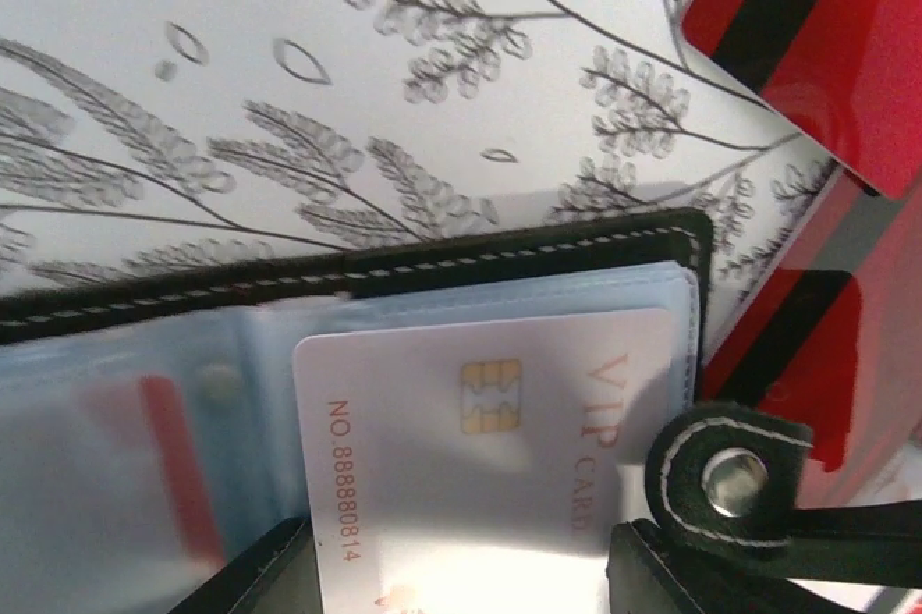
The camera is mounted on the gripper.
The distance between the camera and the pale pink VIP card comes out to 8.9 cm.
